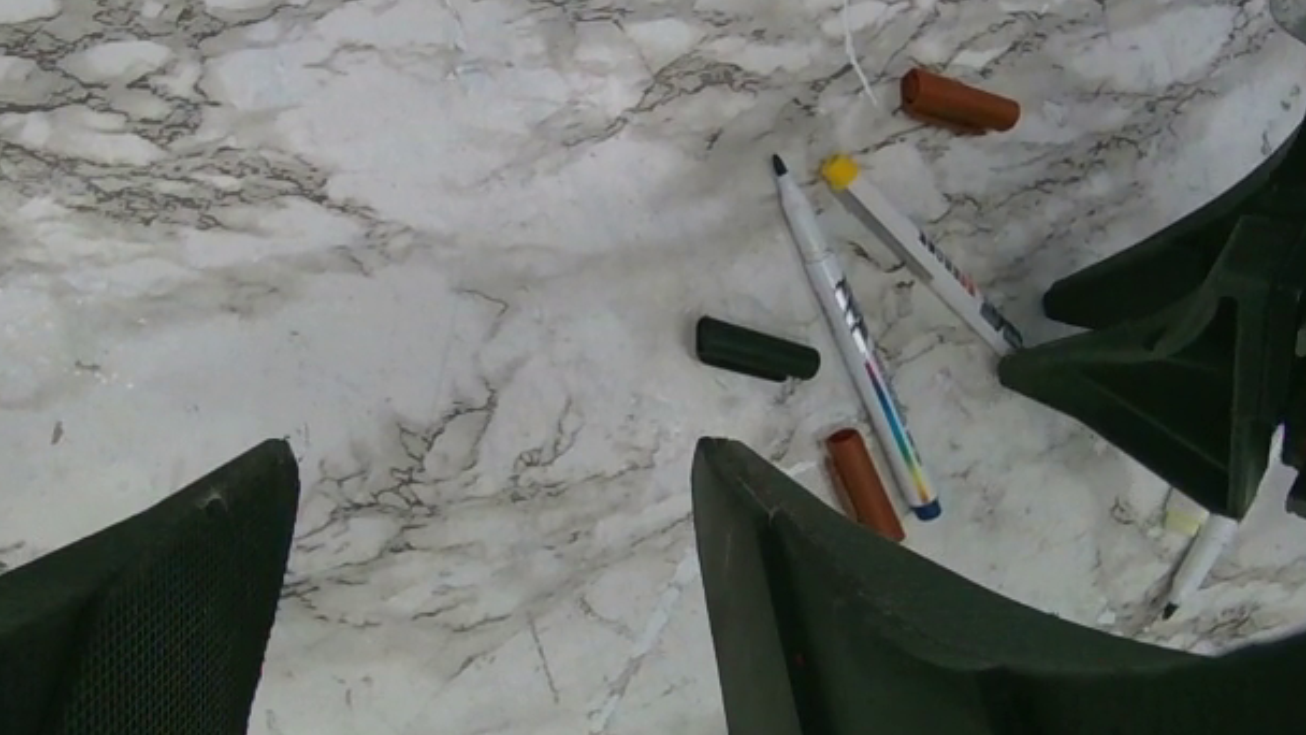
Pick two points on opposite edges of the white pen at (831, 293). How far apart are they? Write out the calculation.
Physical size ~ 13.4 cm
Edge pixels: (773, 156), (929, 519)
Size in the image = sqrt((929 - 773)**2 + (519 - 156)**2) = 395 px
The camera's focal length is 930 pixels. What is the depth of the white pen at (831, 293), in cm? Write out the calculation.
Distance from the camera = focal length * physical size / size in the image = 930 * 13.4 / 395 = 31.5 cm
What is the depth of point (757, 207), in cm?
29.6
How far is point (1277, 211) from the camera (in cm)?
23.3
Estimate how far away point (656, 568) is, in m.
0.30
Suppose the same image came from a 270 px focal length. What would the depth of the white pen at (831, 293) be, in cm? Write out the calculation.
Distance from the camera = focal length * physical size / size in the image = 270 * 13.4 / 395 = 9.2 cm
